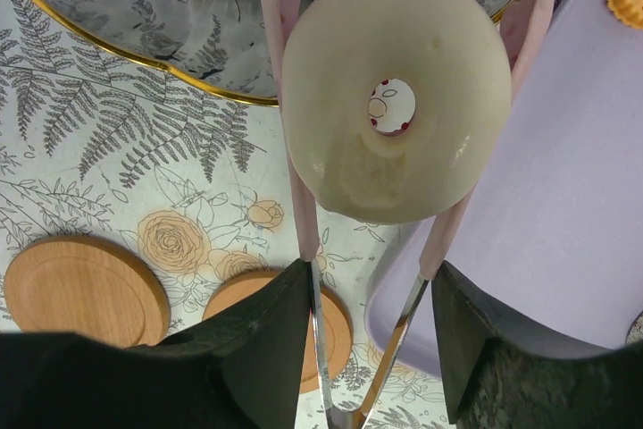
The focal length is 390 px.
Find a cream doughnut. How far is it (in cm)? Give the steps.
Pixel: (385, 179)
Opposite edges: (282, 111), (508, 111)
Span in the image = 508 - 282 = 226 px
Real span: about 6.1 cm
Depth = focal length * real span / span in the image = 390 * 6.1 / 226 = 10.5 cm
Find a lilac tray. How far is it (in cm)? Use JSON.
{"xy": [600, 179], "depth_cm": 19.6}
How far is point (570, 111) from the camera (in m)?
0.184
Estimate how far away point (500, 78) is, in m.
0.099
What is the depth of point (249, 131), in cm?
19.0
